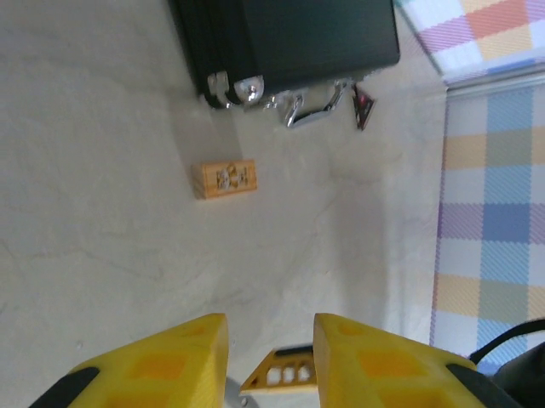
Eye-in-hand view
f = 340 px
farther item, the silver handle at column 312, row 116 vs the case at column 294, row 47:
the silver handle
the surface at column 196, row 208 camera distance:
277 mm
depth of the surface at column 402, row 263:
610 mm
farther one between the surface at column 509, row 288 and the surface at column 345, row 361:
the surface at column 509, row 288
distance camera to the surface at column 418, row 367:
63 mm
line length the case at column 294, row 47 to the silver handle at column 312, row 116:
122 mm
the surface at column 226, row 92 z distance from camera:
244 mm
